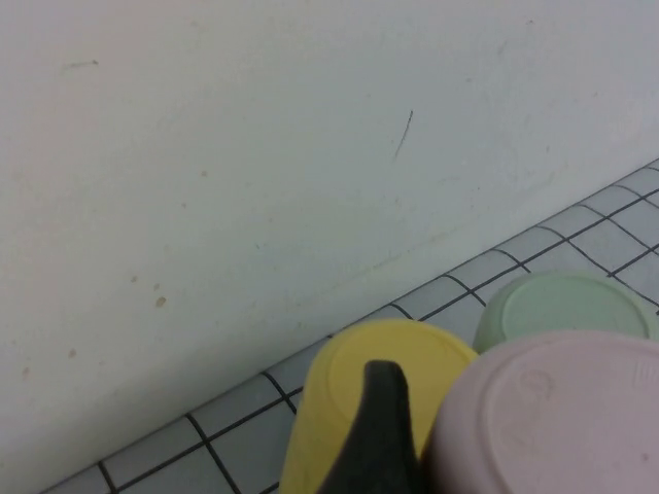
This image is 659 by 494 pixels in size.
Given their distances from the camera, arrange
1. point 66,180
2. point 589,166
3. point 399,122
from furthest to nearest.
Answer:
point 589,166, point 399,122, point 66,180

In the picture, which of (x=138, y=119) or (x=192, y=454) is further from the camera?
(x=192, y=454)

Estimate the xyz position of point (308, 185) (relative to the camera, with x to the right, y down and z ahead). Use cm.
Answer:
(-1.2, -3.5, 32.6)

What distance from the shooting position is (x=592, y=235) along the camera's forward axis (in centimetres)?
54.9

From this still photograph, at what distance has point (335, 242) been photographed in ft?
1.207

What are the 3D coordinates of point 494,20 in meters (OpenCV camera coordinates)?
(0.089, -0.128, 0.345)

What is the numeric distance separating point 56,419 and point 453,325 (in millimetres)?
265

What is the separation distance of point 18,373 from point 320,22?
0.675 ft

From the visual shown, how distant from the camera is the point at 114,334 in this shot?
0.304 metres

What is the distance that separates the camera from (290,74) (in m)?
0.279

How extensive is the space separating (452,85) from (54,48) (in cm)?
21.7

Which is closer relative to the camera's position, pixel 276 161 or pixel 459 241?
pixel 276 161

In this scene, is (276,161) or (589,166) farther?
(589,166)

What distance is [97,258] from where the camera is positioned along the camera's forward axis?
0.895 feet

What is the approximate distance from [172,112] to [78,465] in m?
0.209

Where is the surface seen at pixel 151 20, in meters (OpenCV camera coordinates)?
(-0.065, -0.084, 0.227)

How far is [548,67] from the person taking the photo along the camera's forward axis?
0.405 metres

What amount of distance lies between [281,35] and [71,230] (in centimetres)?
11.8

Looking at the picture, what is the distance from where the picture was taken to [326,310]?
403 mm

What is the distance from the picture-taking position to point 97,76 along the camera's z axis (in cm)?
22.7

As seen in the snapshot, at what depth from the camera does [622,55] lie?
0.457 metres

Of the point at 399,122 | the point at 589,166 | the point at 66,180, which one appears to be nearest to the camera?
the point at 66,180
